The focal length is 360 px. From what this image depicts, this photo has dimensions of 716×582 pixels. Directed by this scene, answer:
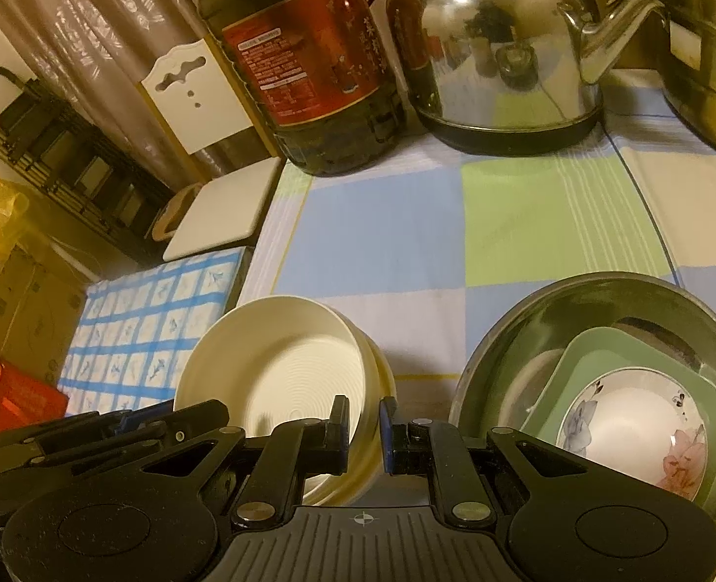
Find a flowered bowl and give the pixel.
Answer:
(634,425)

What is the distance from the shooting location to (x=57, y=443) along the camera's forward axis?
0.127 meters

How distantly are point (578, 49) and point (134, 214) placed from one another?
213.0 centimetres

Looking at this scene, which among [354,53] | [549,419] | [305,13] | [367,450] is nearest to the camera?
[367,450]

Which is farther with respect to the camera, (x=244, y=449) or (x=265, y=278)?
(x=265, y=278)

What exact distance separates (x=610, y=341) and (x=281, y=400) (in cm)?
21.0

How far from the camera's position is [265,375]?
0.670 feet

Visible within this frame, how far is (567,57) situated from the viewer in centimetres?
23.9

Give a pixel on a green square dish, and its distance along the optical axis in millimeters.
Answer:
(604, 351), 199 millimeters

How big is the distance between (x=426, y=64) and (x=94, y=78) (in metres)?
1.799

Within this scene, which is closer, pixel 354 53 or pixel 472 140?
pixel 354 53

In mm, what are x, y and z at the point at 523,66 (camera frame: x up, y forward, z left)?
(206, 262, -147)

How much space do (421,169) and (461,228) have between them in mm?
98

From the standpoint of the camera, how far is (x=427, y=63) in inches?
12.05

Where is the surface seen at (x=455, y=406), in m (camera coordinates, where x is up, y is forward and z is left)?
(-0.064, 0.194, -0.054)

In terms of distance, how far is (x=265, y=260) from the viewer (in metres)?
0.373

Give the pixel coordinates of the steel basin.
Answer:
(492, 351)

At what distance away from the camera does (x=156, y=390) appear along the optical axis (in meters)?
0.732

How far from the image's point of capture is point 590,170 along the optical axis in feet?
0.951

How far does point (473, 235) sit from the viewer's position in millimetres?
298
